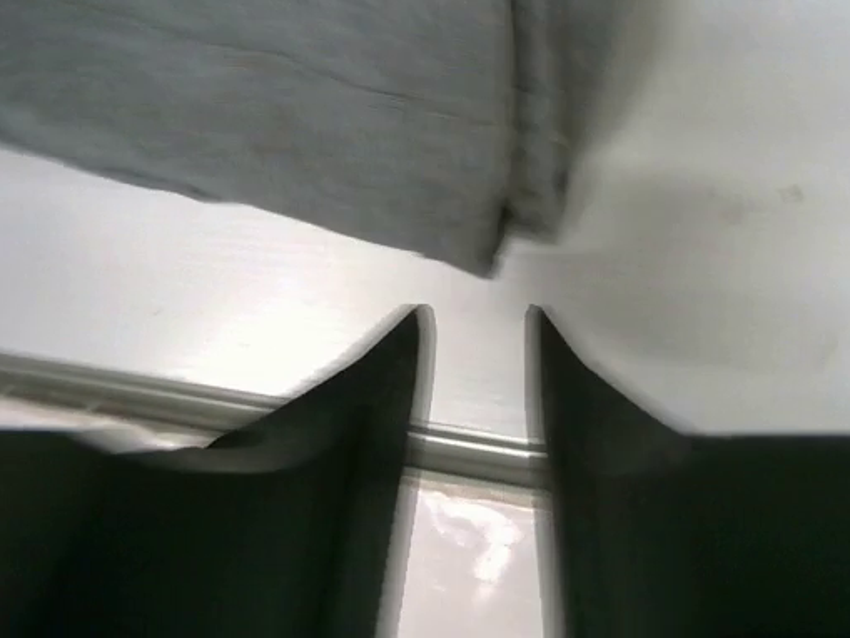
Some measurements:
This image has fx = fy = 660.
> what's the side-to-side gap from the fingers to the metal rail at column 471, row 446
Give it in cm. Format: JSON Use signs: + is right.
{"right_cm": -0.6}
> distance gripper fingertips→the shorts at column 304, row 37? Give it in cm. Format: JSON
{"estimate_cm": 9.1}
> How far must the end effector move forward until its tips are level with the metal rail at column 471, row 446? Give it in cm. Format: JSON
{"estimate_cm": 1.7}
